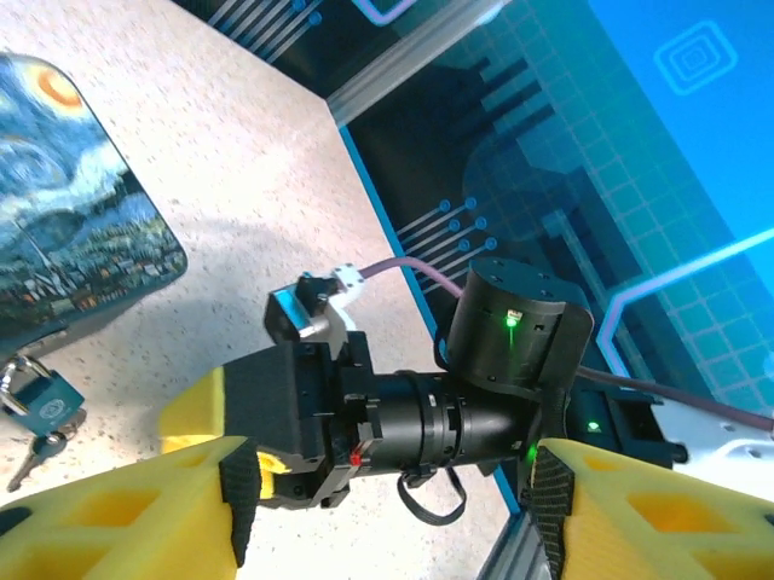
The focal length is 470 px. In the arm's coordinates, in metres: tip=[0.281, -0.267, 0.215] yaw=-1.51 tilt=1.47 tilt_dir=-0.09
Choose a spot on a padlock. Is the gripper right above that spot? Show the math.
Padlock: pixel (46, 401)
Spot straight below the gripper: below the image
Gap right in the image ≈ -0.024 m
Gap up in the image ≈ 0.082 m
Image right, in the arm's axes = (cos(yaw), sin(yaw)) = (cos(-1.51), sin(-1.51)) = (0.061, -0.998)
Image up, in the arm's axes = (-sin(yaw), cos(yaw)) = (0.998, 0.061)
Move = gap right × image right + gap up × image up = -0.024 × (0.061, -0.998) + 0.082 × (0.998, 0.061) = (0.080, 0.029) m
Target = tip + move = (0.281, -0.267) + (0.080, 0.029) = (0.361, -0.238) m
Distance to move = √(0.080² + 0.029²) = 0.085 m
Lined up (within 0.02 m)? 0.085 ≥ 0.02, so no
